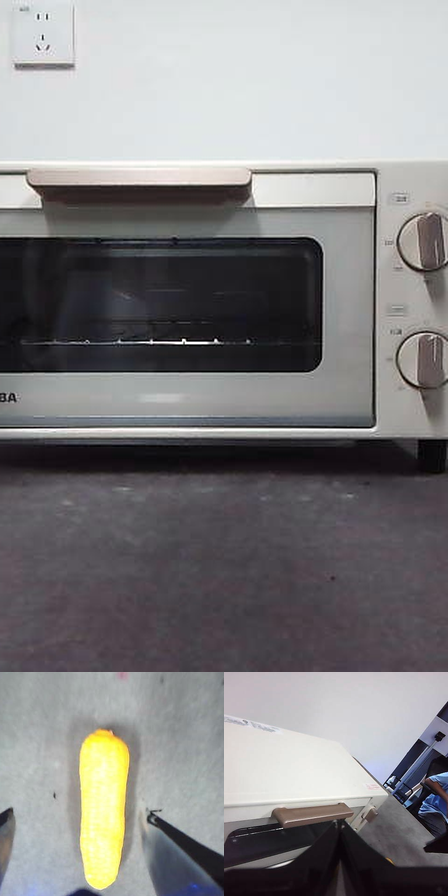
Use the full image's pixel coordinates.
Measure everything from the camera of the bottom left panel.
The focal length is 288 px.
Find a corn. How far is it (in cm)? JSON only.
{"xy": [104, 806], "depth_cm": 24.0}
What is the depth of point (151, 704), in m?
0.27
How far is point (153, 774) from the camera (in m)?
0.27
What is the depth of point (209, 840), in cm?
25.5
